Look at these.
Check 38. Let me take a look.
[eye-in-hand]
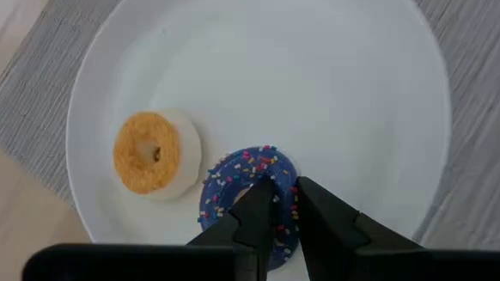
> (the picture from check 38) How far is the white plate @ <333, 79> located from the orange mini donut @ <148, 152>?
3.9 inches
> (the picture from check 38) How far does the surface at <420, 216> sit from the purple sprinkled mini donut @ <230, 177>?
3.0 inches
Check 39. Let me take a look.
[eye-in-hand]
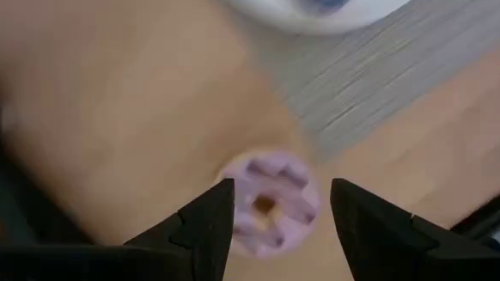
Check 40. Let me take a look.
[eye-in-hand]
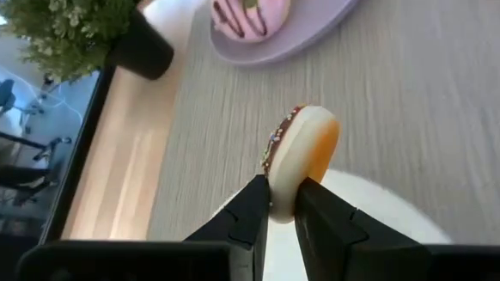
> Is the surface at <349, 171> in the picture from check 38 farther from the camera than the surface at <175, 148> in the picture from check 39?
no
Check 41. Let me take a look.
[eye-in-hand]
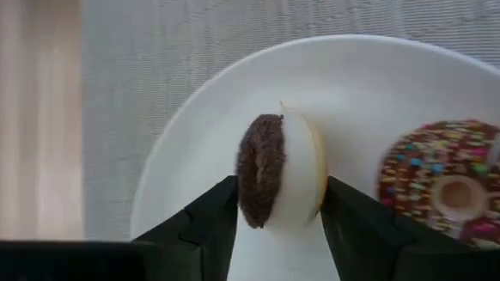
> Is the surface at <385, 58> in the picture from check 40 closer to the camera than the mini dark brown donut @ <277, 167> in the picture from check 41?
no
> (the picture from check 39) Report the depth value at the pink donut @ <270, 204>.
7.7 inches
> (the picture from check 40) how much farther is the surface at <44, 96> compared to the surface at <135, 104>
167.1 inches
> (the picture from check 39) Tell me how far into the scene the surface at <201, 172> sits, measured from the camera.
8.5 inches
